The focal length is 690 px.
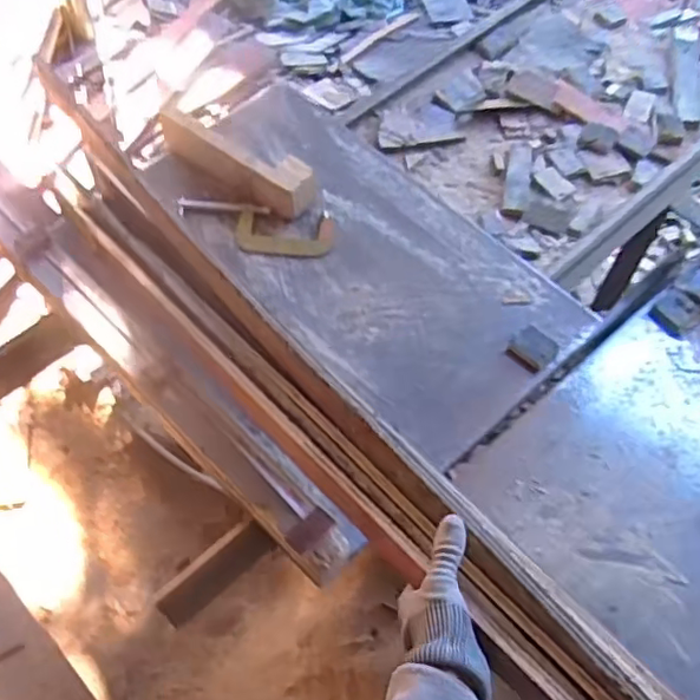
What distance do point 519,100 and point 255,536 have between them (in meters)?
0.961

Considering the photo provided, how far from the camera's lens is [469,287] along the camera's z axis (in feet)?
3.488

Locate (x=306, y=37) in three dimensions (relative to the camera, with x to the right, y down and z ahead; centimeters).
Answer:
(-15.0, -101.0, 261.7)

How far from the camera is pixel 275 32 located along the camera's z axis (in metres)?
2.569

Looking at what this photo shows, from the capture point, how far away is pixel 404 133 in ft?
4.321

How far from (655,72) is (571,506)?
0.942m

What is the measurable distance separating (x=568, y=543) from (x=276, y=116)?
33.82 inches

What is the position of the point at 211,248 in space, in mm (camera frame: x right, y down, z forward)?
(-203, -135, 1064)

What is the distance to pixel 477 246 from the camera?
1121 millimetres

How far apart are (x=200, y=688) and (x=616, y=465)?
3.260 ft

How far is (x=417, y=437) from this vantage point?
917 mm

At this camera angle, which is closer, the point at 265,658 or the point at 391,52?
the point at 265,658

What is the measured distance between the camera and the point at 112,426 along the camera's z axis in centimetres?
169.9

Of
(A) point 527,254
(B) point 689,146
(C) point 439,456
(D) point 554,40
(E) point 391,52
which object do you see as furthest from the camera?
(E) point 391,52

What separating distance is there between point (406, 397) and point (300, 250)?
0.297m

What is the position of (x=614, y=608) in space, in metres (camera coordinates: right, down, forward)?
(0.322, 0.316, 0.794)

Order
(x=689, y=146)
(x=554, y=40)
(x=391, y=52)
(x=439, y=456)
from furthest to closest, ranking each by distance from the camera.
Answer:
(x=391, y=52)
(x=554, y=40)
(x=689, y=146)
(x=439, y=456)

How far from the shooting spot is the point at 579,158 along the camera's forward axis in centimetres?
131.6

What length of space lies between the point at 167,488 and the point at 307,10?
1.776m

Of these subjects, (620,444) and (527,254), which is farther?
(527,254)

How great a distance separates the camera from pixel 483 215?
123.0 centimetres

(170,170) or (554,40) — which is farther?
(554,40)

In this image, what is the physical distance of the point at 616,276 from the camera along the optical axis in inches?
59.35
